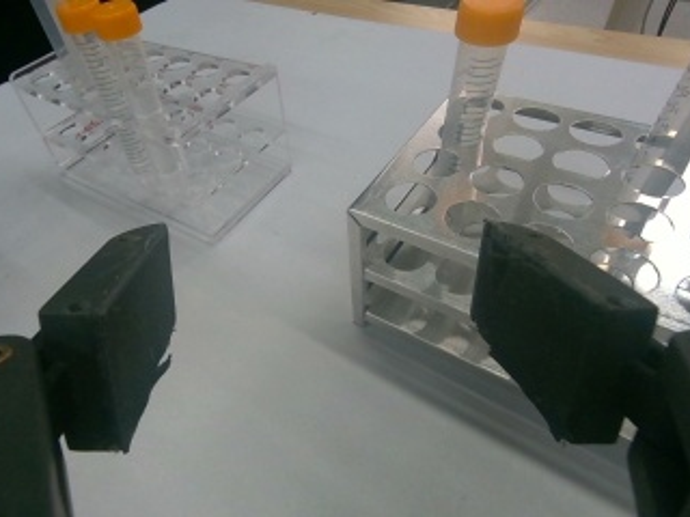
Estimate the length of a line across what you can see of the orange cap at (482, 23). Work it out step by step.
Real size: about 2.0 cm
Opposite edges: (456, 23), (520, 23)
Size in the image = 520 - 456 = 64 px
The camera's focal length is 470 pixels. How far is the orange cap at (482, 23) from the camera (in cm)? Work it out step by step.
Distance = focal length * real size / size in the image = 470 * 2.0 / 64 = 14.7 cm
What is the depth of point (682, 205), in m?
0.153
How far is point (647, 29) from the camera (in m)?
1.257
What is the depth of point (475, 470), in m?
0.176
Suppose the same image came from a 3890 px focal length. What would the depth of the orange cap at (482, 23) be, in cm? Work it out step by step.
Distance = focal length * real size / size in the image = 3890 * 2.0 / 64 = 121.6 cm
